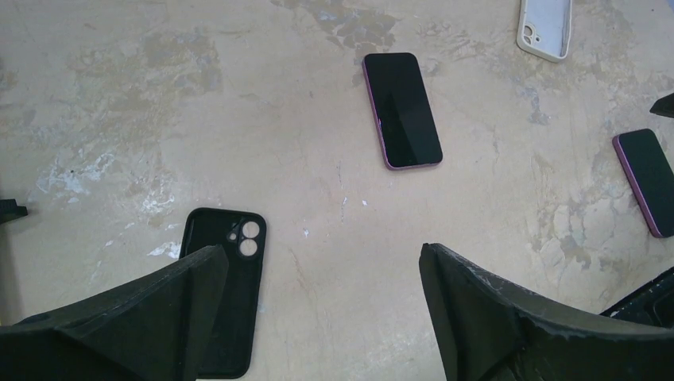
(1) Give the horizontal offset in the image from the fingertips to the black phone case at (211, 224).
A: 11.9 cm to the right B: 11.9 cm to the left
Solution: B
(2) gripper pushed 9 cm where it points... still short of the black phone case at (211, 224)?
A: Yes B: No
Solution: A
